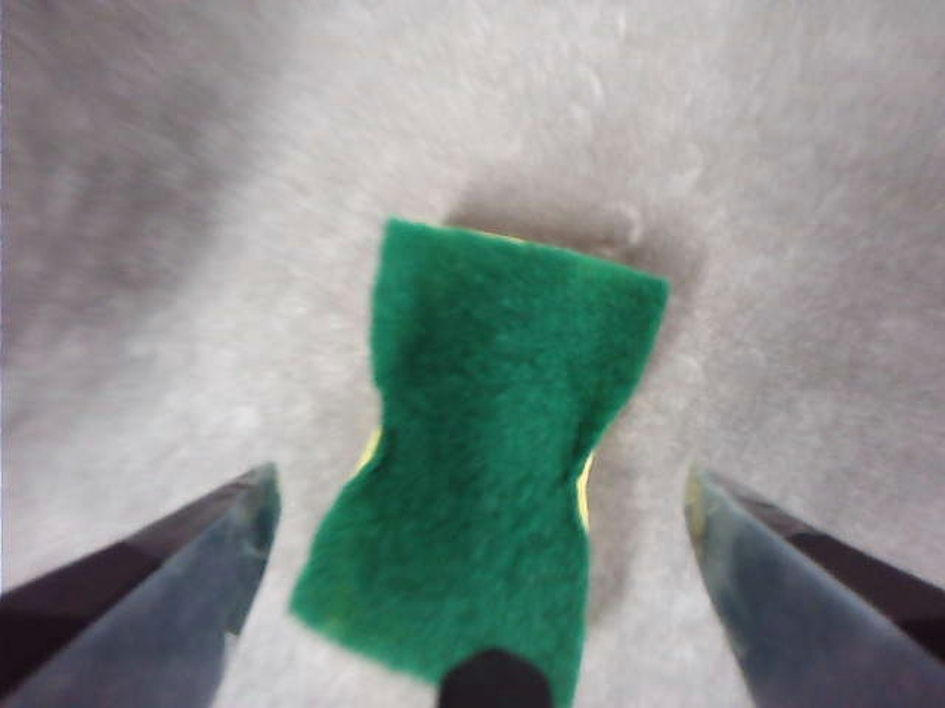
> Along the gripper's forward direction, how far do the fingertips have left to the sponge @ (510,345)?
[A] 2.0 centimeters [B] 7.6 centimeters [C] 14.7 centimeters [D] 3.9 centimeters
A
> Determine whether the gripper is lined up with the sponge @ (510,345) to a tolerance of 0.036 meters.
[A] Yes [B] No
A
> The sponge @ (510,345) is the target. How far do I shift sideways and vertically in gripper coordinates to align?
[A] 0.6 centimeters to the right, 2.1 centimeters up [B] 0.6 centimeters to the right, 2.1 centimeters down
A
